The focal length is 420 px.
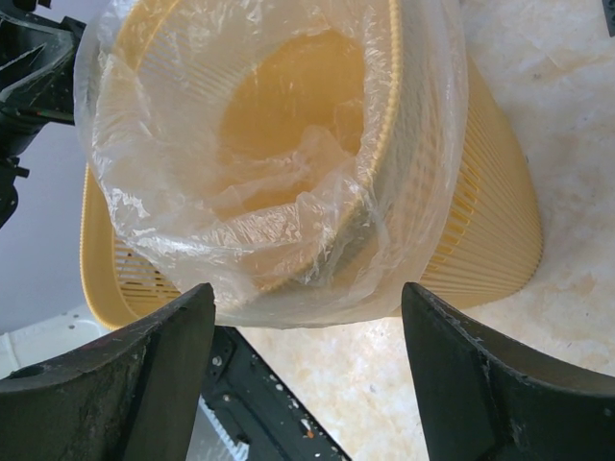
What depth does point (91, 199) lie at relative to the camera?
0.293 m

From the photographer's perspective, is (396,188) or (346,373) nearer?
(396,188)

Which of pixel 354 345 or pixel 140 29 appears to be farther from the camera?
pixel 354 345

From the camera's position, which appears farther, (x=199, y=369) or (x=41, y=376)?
(x=199, y=369)

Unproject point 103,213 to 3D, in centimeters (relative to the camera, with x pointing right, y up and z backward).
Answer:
(-14.4, 1.2, -29.6)

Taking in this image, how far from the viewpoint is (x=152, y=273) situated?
0.290 metres

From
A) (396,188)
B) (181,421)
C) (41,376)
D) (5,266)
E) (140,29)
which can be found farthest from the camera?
(5,266)

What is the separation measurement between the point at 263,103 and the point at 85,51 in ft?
0.396

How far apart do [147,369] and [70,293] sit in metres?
0.877

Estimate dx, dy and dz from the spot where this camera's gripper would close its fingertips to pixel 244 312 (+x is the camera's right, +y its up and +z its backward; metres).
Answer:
(-0.023, -0.009, -0.004)

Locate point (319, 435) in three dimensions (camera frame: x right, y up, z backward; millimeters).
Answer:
(14, -239, -480)

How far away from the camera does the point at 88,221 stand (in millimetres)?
290

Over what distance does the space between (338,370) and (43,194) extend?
0.604 m

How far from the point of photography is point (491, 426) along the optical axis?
0.075m

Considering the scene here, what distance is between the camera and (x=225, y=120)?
11.76 inches

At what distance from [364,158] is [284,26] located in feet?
0.624

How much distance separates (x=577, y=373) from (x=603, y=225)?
33.0 cm

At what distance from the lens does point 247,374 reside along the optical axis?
57.5 cm

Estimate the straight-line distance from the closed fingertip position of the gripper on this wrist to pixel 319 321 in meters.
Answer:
0.017

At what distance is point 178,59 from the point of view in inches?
11.15

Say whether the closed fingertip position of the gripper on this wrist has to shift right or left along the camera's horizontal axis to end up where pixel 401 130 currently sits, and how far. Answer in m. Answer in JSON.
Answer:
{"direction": "right", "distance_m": 0.030}

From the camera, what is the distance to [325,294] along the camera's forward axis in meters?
0.146

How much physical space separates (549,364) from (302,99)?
258 mm

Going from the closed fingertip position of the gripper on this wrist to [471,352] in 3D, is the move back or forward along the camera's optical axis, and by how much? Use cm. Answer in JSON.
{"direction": "back", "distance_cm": 6.4}

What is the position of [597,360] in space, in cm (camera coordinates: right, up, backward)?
(23.1, -10.4, -32.1)

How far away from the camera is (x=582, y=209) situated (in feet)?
1.145

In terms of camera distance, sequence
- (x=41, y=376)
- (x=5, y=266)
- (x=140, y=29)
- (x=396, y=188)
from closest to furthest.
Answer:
(x=41, y=376), (x=396, y=188), (x=140, y=29), (x=5, y=266)
